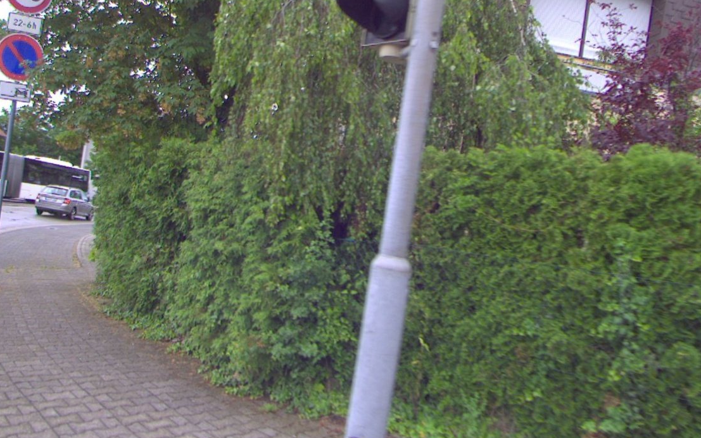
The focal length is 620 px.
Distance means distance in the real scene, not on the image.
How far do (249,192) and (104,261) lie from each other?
397cm

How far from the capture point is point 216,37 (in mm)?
4781

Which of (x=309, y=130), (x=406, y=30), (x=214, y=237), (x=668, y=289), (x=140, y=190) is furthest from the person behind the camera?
(x=140, y=190)

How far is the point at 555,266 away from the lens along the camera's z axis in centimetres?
407

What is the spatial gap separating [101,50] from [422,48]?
6905 mm

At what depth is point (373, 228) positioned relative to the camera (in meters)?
4.93

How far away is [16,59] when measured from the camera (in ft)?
25.6

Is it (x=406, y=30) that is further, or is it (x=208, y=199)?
(x=208, y=199)

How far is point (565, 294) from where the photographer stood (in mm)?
3973

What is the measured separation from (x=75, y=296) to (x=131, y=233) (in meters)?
1.63

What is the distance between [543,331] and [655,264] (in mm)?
756

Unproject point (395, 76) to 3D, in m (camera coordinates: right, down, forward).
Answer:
(0.35, -1.06, 4.82)

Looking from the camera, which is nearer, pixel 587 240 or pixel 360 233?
pixel 587 240

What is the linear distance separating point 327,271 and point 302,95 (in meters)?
1.26

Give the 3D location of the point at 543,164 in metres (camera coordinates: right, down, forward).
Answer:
(1.31, -0.36, 4.31)

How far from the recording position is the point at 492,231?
172 inches

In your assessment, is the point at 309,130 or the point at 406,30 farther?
the point at 309,130

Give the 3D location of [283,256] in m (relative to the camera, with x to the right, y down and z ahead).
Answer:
(-0.51, 0.27, 4.68)

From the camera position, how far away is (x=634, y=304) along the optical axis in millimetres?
3696

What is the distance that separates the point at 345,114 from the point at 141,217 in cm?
318

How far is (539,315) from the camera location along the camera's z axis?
3999mm

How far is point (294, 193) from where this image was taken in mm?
4721

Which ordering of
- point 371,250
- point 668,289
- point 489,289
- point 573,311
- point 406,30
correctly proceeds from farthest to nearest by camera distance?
point 371,250
point 489,289
point 573,311
point 668,289
point 406,30
